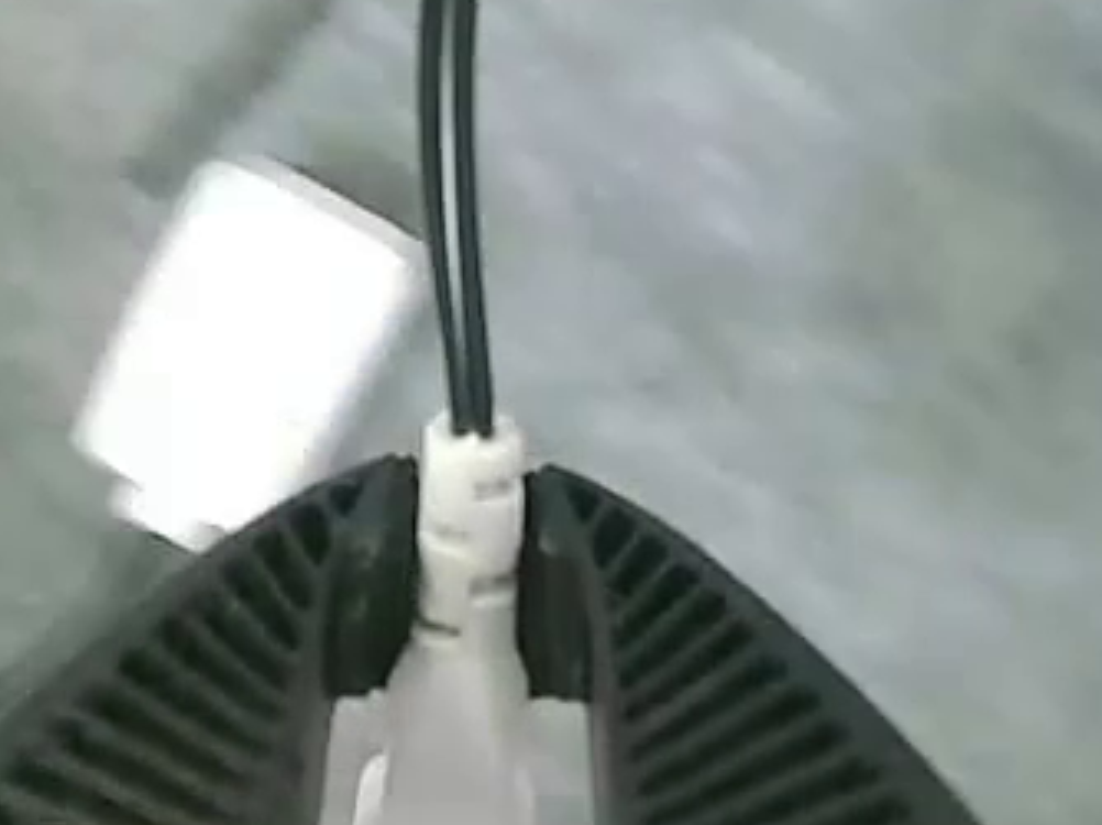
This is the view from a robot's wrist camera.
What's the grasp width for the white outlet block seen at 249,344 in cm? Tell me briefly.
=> roughly 3.9 cm
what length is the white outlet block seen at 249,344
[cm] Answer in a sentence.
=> I make the white outlet block seen at 249,344 about 6.0 cm.
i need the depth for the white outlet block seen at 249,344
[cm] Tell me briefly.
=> Maybe 22.9 cm.
